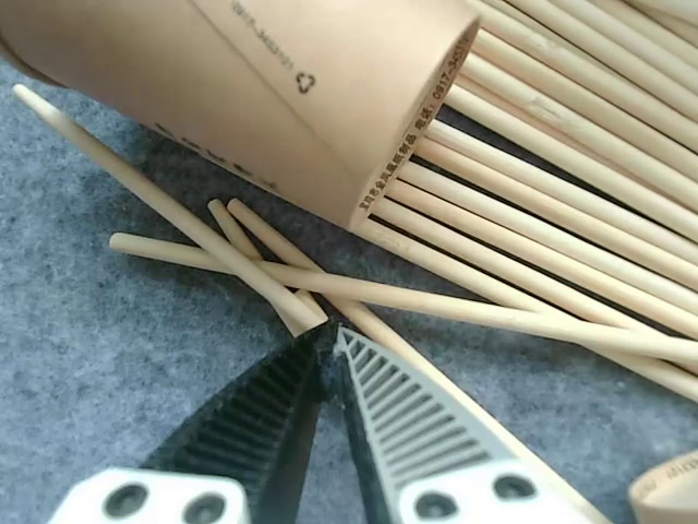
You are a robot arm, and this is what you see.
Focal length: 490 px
**Question:** Kindly provide the distance between the surface at (411, 69) and the surface at (332, 154).
(A) 1.0 centimetres
(B) 0.5 centimetres
(C) 0.2 centimetres
(D) 2.0 centimetres
**Answer:** D

**Question:** Tell me the distance between the camera and the surface at (411, 69).
(A) 8.4 centimetres
(B) 5.4 centimetres
**Answer:** A

**Question:** What depth does the camera see the surface at (671, 135) at?
(A) 12.9 centimetres
(B) 8.8 centimetres
**Answer:** A

**Question:** Tell me the distance from the viewpoint to the surface at (426, 342).
(A) 2.4 centimetres
(B) 4.2 centimetres
(C) 13.6 centimetres
(D) 7.6 centimetres
**Answer:** C

**Question:** What's the z-distance of the surface at (332, 154) from the camera?
(A) 9.1 centimetres
(B) 5.4 centimetres
**Answer:** A

